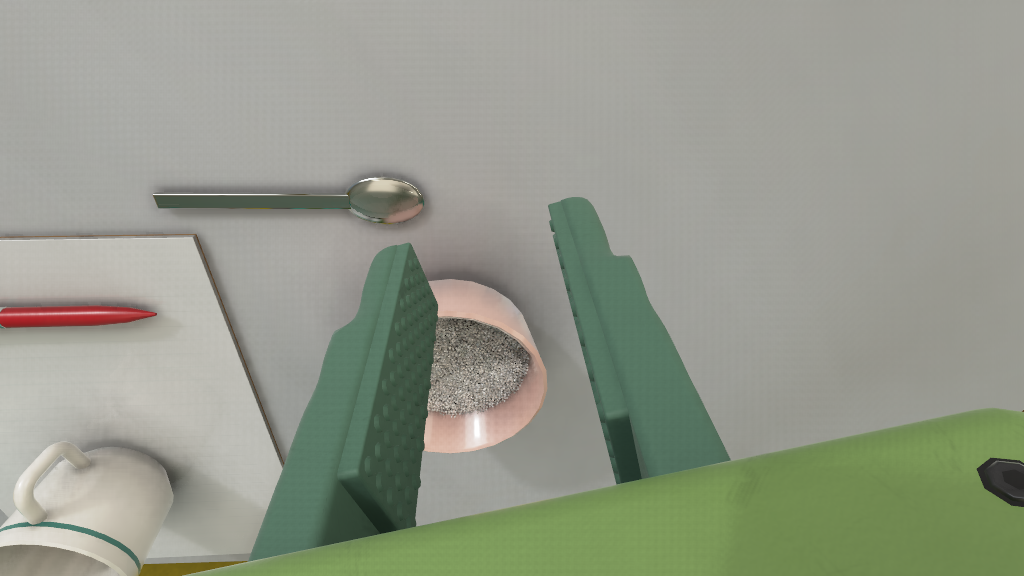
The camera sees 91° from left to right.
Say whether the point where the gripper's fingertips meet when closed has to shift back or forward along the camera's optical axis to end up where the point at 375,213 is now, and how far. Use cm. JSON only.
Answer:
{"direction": "forward", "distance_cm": 10.6}

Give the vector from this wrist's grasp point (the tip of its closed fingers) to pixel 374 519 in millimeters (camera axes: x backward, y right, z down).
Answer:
(65, -15, 52)

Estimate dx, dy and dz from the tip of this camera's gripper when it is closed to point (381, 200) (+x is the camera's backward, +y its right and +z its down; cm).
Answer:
(-10.2, -5.8, -2.8)

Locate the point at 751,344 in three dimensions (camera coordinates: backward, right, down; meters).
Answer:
(-0.323, 0.154, 0.036)

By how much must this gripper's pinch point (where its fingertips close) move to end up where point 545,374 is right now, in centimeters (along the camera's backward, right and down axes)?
(-10.6, 2.3, 5.8)

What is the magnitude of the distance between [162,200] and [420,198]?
123 millimetres

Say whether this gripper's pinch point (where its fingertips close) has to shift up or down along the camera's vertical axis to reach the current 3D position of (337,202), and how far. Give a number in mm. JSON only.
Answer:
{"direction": "up", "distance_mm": 27}

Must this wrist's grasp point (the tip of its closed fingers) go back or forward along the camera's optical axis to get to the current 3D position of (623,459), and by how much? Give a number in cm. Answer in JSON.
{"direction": "back", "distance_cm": 7.0}

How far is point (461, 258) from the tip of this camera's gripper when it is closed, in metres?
0.132

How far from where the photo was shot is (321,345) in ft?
0.998

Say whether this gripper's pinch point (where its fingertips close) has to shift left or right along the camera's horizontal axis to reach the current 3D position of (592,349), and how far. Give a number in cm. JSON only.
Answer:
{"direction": "right", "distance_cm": 2.0}

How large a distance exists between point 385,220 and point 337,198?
0.025 m

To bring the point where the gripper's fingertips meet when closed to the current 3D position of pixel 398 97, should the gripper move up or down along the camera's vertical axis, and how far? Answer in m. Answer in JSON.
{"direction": "up", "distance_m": 0.071}

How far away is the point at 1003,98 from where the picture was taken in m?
0.242

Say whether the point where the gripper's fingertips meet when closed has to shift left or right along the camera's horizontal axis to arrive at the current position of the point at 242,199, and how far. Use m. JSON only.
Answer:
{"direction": "left", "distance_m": 0.124}

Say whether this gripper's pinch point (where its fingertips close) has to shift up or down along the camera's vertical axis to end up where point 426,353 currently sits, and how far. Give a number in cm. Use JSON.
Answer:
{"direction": "down", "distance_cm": 3.1}

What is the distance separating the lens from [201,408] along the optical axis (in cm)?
32.3

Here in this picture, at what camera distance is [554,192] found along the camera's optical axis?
0.842 feet

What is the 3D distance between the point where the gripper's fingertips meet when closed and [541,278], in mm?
143
